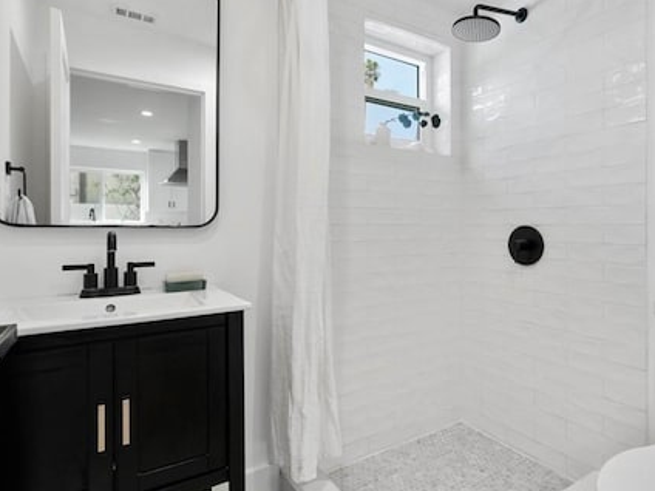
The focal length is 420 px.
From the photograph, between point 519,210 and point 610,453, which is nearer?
point 610,453

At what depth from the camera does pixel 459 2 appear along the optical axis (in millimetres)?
2253

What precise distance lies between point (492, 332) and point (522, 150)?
977 mm

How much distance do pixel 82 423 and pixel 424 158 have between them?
1.81 meters

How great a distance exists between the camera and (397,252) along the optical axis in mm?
2158

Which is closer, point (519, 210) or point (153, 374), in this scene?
point (153, 374)

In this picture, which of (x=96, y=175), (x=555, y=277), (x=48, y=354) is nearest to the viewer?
(x=48, y=354)

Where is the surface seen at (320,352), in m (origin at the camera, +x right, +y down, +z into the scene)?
(-0.02, 0.42, 1.67)

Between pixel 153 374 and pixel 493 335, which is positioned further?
pixel 493 335

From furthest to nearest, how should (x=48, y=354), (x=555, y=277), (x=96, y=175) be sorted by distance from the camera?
1. (x=555, y=277)
2. (x=96, y=175)
3. (x=48, y=354)

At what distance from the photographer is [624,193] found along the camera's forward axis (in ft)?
5.21

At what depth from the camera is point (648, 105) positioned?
4.95 feet

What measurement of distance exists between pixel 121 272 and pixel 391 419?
1454 millimetres

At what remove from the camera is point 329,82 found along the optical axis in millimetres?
1825

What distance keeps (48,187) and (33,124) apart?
8.1 inches

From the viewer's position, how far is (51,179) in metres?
1.51

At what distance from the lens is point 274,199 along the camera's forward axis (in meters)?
1.82

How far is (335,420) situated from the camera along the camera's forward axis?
1731 millimetres

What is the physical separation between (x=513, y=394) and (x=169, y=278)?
1.73 m

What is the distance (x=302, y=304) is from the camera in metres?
1.65

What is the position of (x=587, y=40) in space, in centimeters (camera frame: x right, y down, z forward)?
(116, -91, 172)

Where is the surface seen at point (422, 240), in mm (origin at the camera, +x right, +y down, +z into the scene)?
(526, -30, 2230)

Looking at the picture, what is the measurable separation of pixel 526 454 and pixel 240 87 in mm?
2176
